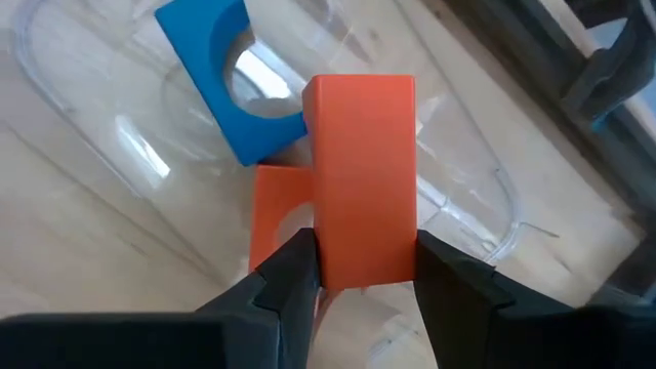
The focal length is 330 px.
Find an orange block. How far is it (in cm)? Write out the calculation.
Position in the image: (361, 179)
Opposite edges: (357, 76), (364, 286)
Apparent size = √((364 - 357)² + (286 - 76)²) = 210 px
Physical size ≈ 5.9 cm
Distance = focal length · physical size / apparent size = 330 · 5.9 / 210 = 9.3 cm
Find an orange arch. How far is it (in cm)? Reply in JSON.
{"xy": [279, 217], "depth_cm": 12.8}
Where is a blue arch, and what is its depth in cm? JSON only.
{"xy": [210, 82], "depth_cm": 11.7}
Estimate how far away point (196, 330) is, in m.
0.036
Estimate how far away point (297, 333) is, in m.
0.077
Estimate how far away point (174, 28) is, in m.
0.113
